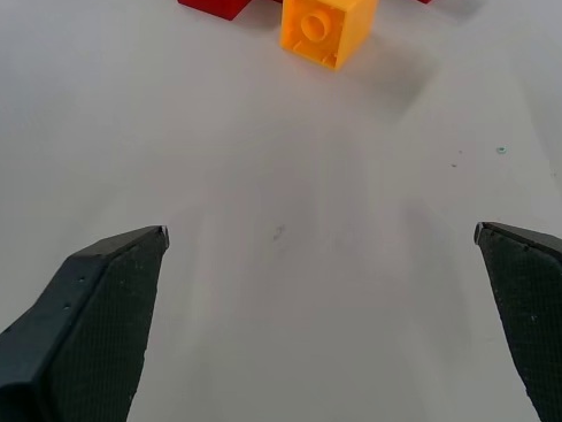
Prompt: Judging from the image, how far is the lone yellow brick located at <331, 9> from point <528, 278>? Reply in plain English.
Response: The 3D distance between the lone yellow brick located at <331, 9> and point <528, 278> comes to 15.0 centimeters.

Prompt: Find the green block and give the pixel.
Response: I don't see any green block in this image.

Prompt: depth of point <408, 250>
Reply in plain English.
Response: The range from the camera to point <408, 250> is 15.7 centimeters.

